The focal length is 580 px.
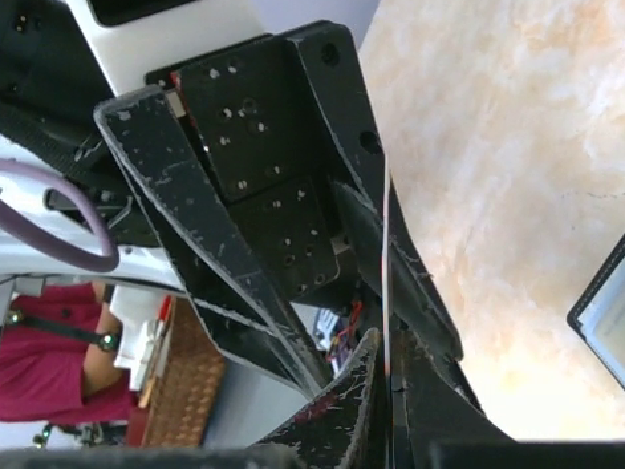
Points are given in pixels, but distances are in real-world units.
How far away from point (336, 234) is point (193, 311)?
681 millimetres

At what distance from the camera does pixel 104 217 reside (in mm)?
338

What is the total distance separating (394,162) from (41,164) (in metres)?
0.27

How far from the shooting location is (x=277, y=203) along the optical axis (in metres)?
0.22

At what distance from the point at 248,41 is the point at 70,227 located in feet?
0.71

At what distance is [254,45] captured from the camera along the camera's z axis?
203 mm

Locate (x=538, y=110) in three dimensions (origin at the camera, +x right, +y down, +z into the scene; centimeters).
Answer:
(14.0, -7.7, 34.1)

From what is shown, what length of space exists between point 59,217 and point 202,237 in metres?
0.21

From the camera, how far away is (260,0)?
66.8 centimetres

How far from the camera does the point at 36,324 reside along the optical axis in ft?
4.41

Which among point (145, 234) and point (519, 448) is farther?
point (145, 234)

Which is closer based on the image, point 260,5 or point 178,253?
point 178,253

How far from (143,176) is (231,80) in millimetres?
44

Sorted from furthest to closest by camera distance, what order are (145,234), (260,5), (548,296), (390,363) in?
(260,5) > (145,234) > (548,296) > (390,363)

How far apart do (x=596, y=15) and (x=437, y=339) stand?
24.0cm

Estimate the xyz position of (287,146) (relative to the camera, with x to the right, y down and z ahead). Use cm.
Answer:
(-0.8, -3.2, 21.5)

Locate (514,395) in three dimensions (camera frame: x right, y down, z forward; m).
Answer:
(0.113, 0.090, 0.305)

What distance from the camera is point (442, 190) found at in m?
0.43

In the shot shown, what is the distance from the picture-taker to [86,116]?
26.4 centimetres

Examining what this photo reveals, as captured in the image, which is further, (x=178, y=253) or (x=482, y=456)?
(x=178, y=253)

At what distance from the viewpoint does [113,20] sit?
19.6cm

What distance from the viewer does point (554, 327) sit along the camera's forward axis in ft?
0.94

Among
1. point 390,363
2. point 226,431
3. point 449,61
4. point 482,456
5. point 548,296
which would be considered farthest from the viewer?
point 226,431
